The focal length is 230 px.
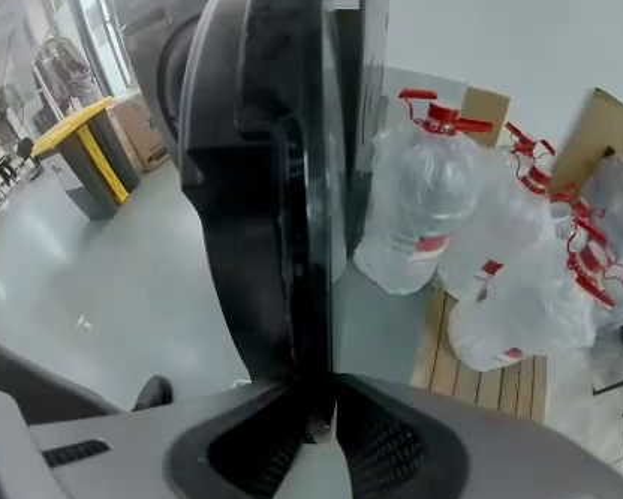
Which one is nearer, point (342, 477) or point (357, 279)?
point (342, 477)

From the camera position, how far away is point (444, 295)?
0.78m

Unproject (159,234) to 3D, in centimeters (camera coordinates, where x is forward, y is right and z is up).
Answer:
(96.0, -71.1, 7.9)

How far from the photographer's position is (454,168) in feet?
1.34

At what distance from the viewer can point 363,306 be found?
68.5cm

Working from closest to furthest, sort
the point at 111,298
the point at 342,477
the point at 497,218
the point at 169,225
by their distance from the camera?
the point at 342,477
the point at 497,218
the point at 111,298
the point at 169,225

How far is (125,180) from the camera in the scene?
113.0cm

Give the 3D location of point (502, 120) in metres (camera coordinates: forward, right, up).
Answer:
(0.773, 0.855, 0.607)

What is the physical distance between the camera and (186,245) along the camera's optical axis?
91.3cm

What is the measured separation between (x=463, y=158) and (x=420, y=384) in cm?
65.4

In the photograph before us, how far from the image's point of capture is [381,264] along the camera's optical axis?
65.6 cm

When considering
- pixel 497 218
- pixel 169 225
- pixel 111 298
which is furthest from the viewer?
pixel 169 225

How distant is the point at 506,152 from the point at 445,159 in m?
0.30

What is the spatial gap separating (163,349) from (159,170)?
1.22 meters

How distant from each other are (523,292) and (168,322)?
104.2cm

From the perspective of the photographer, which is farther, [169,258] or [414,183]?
[169,258]

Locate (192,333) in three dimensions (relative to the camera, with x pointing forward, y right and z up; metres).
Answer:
(0.674, -0.396, -0.271)

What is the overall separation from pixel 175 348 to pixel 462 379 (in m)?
0.95

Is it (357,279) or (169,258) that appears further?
(169,258)

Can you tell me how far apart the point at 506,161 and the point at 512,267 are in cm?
29.5

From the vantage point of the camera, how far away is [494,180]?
1.698ft

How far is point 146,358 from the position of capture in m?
0.61

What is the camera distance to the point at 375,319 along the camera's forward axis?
658 mm
